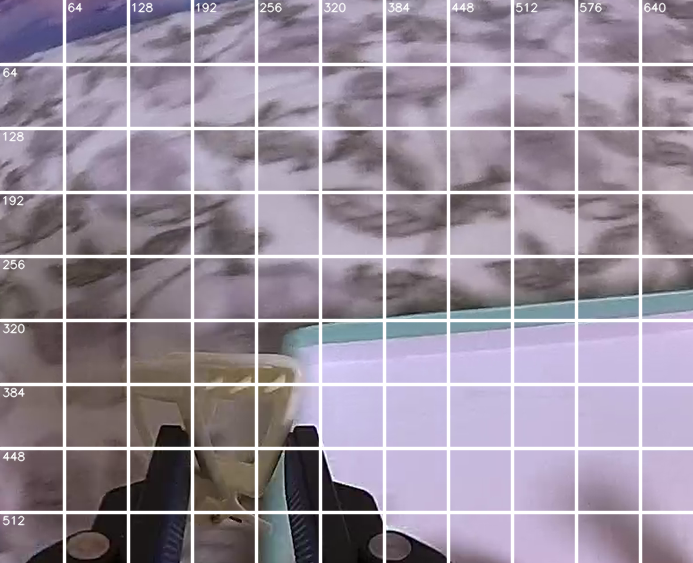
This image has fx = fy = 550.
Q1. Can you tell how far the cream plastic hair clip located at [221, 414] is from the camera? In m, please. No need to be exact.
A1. 0.13 meters

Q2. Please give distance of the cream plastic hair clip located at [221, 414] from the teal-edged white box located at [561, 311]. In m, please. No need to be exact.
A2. 0.13 meters

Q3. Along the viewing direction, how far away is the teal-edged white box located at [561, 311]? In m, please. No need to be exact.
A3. 0.19 meters

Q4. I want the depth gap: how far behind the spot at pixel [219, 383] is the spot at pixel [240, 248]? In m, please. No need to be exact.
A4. 0.12 meters

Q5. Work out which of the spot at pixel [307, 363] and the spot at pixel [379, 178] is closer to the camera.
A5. The spot at pixel [307, 363]

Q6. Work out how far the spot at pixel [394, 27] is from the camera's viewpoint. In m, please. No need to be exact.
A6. 0.32 meters

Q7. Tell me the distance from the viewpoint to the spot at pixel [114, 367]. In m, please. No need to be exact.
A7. 0.23 meters

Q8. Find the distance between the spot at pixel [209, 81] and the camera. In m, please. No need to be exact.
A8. 0.31 meters

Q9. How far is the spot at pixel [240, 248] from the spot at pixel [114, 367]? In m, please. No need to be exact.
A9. 0.08 meters

